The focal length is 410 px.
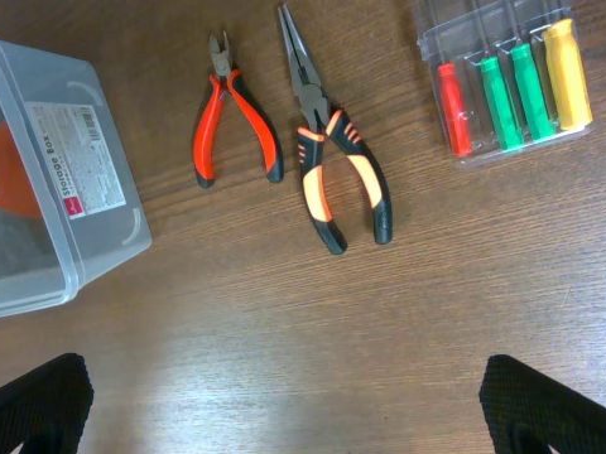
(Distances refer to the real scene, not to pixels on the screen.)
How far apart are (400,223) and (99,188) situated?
21.8 centimetres

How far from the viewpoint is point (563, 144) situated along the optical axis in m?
0.24

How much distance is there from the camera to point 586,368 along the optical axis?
0.27 meters

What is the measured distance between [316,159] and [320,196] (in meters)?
0.03

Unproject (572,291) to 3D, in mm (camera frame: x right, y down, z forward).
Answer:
(165, 40, 257)

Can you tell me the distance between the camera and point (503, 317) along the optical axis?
0.27 meters

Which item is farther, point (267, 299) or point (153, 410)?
point (153, 410)

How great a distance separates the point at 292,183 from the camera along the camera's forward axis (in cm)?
29.9

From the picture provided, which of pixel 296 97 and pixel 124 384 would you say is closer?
pixel 296 97

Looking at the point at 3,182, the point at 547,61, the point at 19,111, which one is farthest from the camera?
the point at 3,182

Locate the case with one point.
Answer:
(509, 88)

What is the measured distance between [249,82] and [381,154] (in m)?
0.11

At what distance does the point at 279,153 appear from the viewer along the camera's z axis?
288mm

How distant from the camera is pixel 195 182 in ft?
1.07

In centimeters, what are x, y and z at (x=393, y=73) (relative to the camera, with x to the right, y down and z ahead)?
(5.6, -9.6, 25.9)

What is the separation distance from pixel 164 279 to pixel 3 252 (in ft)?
0.69

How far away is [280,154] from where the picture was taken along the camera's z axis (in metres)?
0.29

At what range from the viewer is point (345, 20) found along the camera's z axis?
0.26 metres
